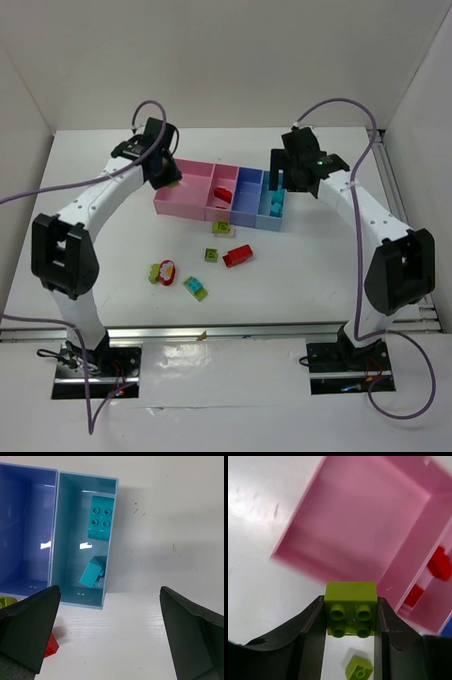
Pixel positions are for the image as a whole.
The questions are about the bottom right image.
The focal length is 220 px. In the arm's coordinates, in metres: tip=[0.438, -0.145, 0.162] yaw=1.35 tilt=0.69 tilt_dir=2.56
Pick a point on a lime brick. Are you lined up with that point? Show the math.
Lime brick: pixel (351, 601)
Spot straight below the gripper: (346, 602)
Offset right in the image: about -0.003 m
Offset up in the image: about 0.009 m
Image right, in the arm's axes = (cos(yaw), sin(yaw)) = (cos(1.35), sin(1.35)) = (0.219, 0.976)
Image up, in the arm's axes = (-sin(yaw), cos(yaw)) = (-0.976, 0.219)
Move = offset right * image right + offset up * image up = -0.003 * (0.219, 0.976) + 0.009 * (-0.976, 0.219) = (-0.009, -0.001) m
Goal = tip + move = (0.438, -0.145) + (-0.009, -0.001) = (0.429, -0.146) m
Length of the move = sqrt((-0.009)^2 + (-0.001)^2) = 0.009 m
Lined up (within 0.02 m)? 0.009 < 0.02, so yes
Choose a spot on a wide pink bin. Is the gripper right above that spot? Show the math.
Wide pink bin: pixel (367, 515)
Spot straight below the gripper: (346, 602)
Offset right in the image: about 0.062 m
Offset up in the image: about 0.063 m
Image right, in the arm's axes = (cos(yaw), sin(yaw)) = (cos(1.35), sin(1.35)) = (0.219, 0.976)
Image up, in the arm's axes = (-sin(yaw), cos(yaw)) = (-0.976, 0.219)
Move = offset right * image right + offset up * image up = 0.062 * (0.219, 0.976) + 0.063 * (-0.976, 0.219) = (-0.048, 0.074) m
Goal = tip + move = (0.438, -0.145) + (-0.048, 0.074) = (0.390, -0.071) m
Length of the move = sqrt((-0.048)^2 + 0.074^2) = 0.088 m
Lined up (within 0.02 m)? 0.088 >= 0.02, so no
